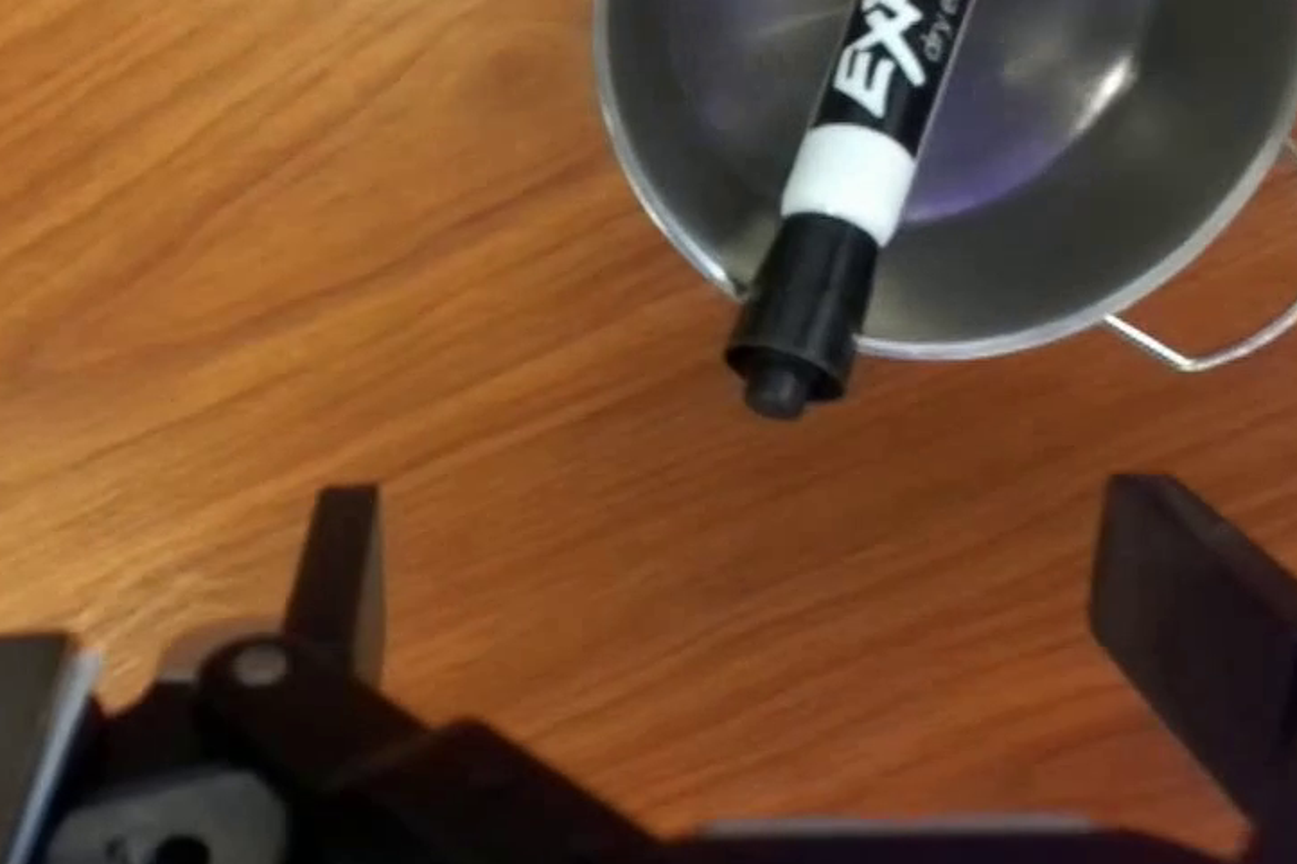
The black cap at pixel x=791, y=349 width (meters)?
0.016 m
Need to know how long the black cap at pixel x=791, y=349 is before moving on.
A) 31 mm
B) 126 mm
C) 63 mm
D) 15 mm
A
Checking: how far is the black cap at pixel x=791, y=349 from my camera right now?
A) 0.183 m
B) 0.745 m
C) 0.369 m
A
